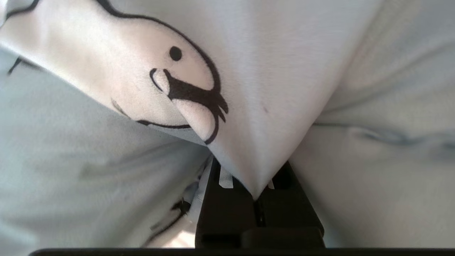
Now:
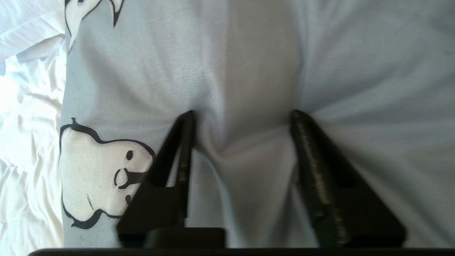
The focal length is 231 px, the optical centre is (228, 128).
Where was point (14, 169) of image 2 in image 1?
out of view
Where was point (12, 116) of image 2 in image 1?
out of view
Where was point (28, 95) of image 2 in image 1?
out of view
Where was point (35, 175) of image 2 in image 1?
out of view
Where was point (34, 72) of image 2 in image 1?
out of view
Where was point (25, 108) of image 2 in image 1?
out of view
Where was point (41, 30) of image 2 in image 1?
out of view
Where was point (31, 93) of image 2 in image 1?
out of view
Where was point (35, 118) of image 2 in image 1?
out of view
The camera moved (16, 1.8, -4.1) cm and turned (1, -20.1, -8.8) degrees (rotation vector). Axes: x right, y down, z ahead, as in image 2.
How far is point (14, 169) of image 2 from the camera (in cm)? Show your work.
In image 1: out of view, so can't triangulate
Estimated depth ≈ 56.8 cm
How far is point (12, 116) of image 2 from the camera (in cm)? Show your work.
In image 1: out of view, so can't triangulate
Estimated depth ≈ 61.5 cm
